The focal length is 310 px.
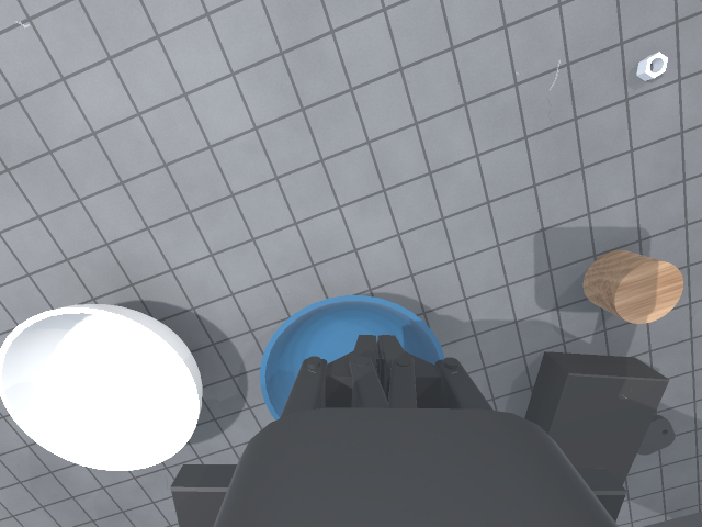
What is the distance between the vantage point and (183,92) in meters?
0.152

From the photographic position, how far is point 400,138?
15.9cm

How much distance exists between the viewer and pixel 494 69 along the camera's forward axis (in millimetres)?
151

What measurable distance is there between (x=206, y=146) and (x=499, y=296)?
0.186m

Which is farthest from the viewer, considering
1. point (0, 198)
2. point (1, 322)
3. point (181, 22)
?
point (1, 322)

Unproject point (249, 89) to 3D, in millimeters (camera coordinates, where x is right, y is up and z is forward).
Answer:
(-50, 86, 152)

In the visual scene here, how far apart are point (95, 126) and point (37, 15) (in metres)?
0.050

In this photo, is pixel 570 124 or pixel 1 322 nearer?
pixel 570 124

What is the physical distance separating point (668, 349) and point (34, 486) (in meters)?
0.449

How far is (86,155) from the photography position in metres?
0.159

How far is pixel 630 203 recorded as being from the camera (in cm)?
17.1

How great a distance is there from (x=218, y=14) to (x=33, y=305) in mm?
194

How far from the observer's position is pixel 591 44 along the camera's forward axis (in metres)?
0.149

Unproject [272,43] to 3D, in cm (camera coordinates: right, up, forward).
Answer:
(-3.7, 10.5, 14.6)

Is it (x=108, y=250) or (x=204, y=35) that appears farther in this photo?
(x=108, y=250)

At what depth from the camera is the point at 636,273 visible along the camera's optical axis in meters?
0.159

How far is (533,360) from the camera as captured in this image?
0.654ft
